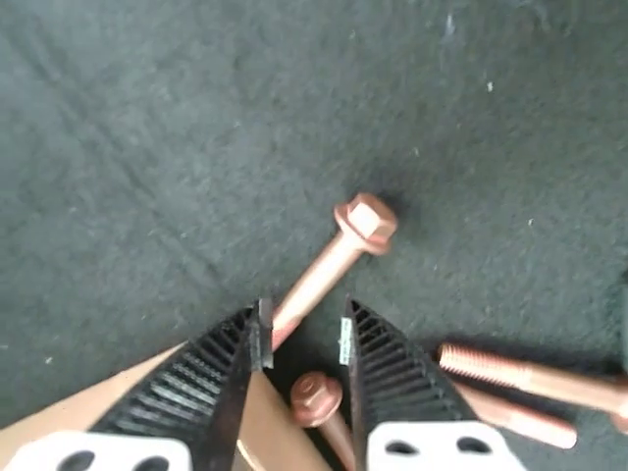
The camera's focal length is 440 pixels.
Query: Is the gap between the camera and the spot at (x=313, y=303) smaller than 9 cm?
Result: No.
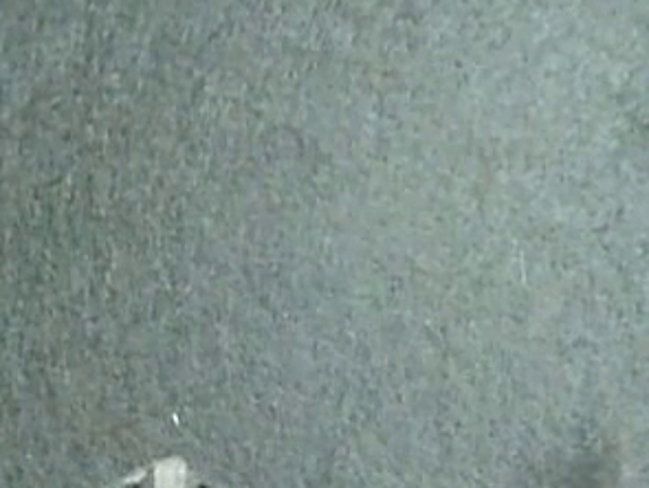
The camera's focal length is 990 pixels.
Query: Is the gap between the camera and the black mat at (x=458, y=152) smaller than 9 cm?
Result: No.
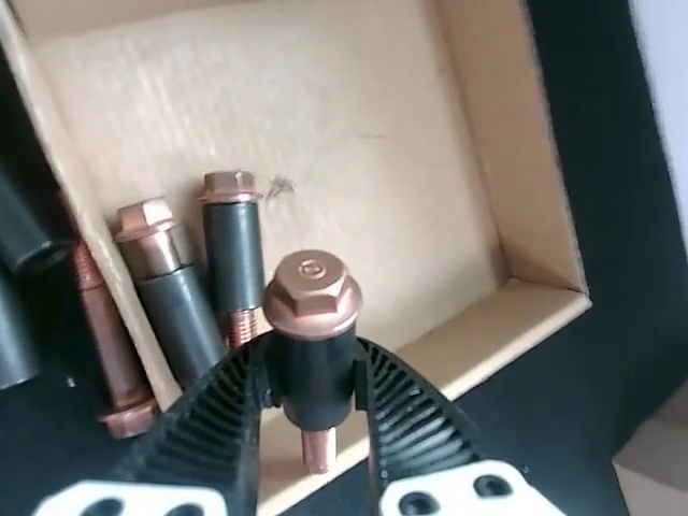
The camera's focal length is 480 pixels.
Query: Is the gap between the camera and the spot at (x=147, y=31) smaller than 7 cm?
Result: No.
